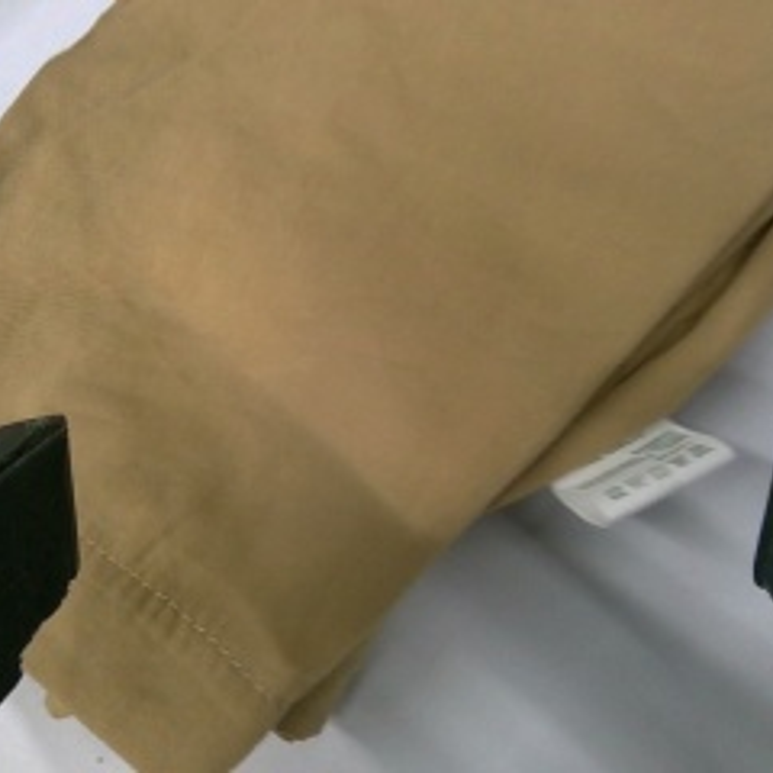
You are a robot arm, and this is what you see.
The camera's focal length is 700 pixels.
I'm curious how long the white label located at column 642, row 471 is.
0.027 metres

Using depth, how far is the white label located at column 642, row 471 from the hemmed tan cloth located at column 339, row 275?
0.067 metres

